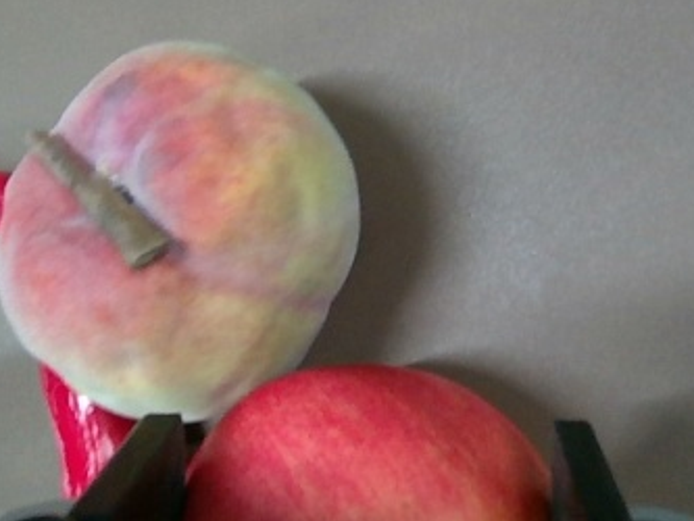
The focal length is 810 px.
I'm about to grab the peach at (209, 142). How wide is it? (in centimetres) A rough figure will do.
The peach at (209, 142): about 7 centimetres.

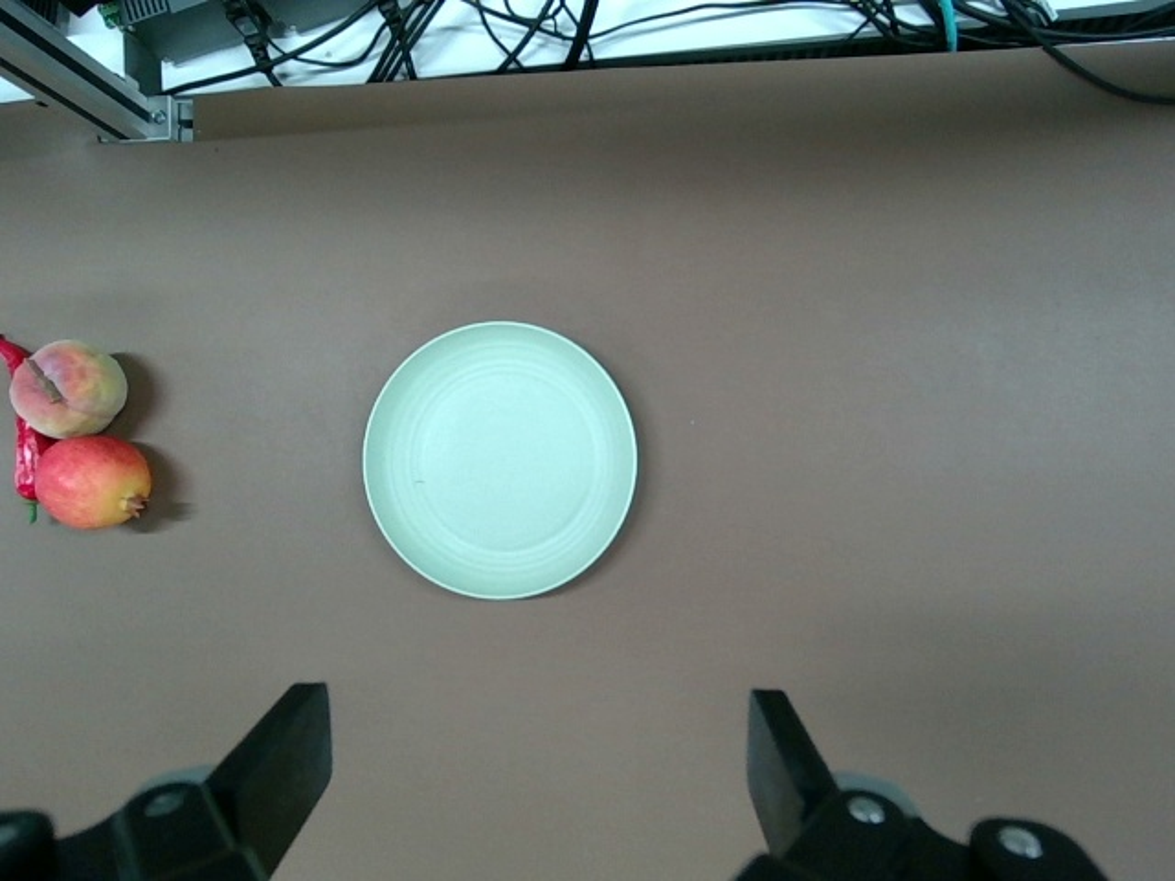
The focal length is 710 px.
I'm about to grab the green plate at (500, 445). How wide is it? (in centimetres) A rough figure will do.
The green plate at (500, 445): about 23 centimetres.

